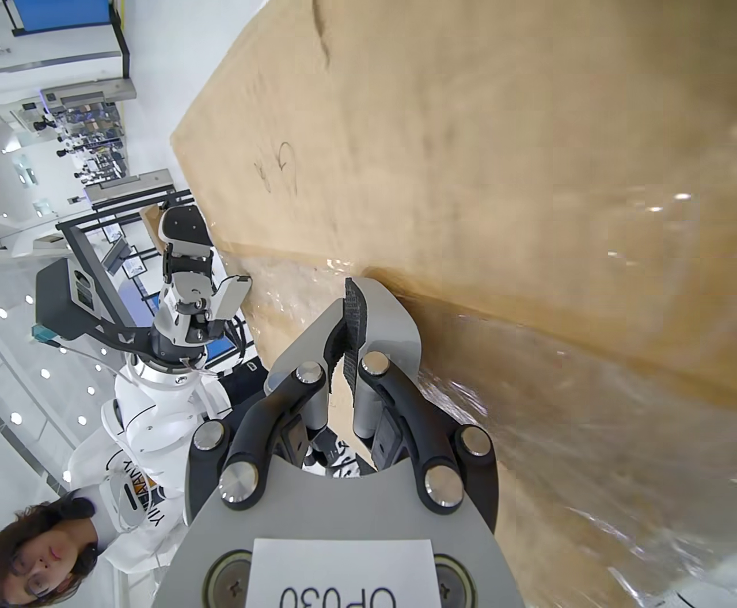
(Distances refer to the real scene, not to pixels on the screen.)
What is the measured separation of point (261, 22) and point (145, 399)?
355 millimetres

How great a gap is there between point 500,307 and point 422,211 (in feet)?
0.105

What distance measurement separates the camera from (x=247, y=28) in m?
0.086

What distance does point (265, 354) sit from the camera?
0.955 ft

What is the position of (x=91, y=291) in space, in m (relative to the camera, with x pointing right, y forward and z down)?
(-0.230, 0.234, -0.002)

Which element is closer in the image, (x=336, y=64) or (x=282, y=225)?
(x=336, y=64)

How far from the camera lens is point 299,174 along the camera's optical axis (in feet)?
0.348

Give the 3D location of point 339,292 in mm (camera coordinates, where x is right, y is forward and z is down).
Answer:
(-7, 130, 0)

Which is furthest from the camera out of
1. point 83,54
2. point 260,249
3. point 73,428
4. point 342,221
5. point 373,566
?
point 73,428

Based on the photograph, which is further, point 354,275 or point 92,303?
point 92,303

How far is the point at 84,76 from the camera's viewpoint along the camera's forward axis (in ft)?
9.855

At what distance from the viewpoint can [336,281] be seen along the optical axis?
5.01 inches

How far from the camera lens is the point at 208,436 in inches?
2.73

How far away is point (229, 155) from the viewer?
142 mm

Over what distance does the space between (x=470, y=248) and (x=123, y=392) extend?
390 millimetres

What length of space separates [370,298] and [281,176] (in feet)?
0.216

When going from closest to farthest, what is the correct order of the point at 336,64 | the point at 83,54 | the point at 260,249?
the point at 336,64 → the point at 260,249 → the point at 83,54

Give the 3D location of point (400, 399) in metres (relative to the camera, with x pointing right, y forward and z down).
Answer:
(0.013, 0.075, 0.029)

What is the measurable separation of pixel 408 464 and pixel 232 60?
0.147m

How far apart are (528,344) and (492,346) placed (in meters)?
0.011

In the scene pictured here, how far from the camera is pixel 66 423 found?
3951mm

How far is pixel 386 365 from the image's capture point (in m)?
0.082

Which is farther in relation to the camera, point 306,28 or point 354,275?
point 354,275
